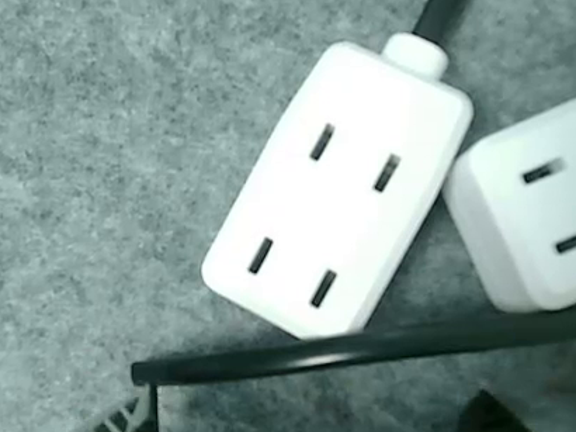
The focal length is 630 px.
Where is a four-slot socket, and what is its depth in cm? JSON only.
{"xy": [336, 190], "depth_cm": 10.6}
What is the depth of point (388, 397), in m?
0.12
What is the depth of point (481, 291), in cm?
12.2
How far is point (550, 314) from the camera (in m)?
0.10
